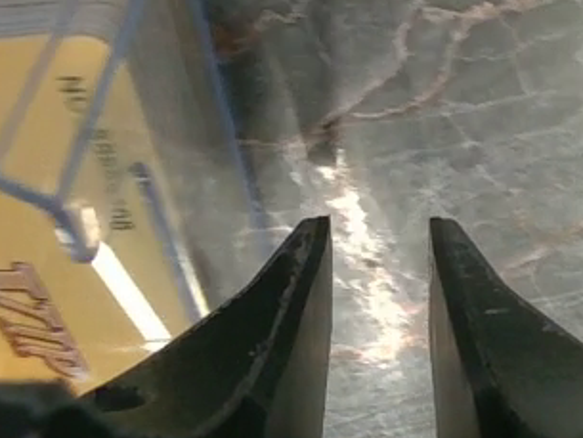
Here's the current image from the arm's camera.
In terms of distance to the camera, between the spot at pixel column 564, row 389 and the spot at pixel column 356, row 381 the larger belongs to the spot at pixel column 356, row 381.
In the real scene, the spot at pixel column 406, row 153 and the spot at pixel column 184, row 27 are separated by 49 mm, point to point.
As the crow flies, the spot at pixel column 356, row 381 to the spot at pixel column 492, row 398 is 135 mm.
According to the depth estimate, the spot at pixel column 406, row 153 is 152 mm from the camera.
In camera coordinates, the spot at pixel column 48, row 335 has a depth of 135 mm.
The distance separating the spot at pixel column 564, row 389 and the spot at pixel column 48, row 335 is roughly 86 mm.
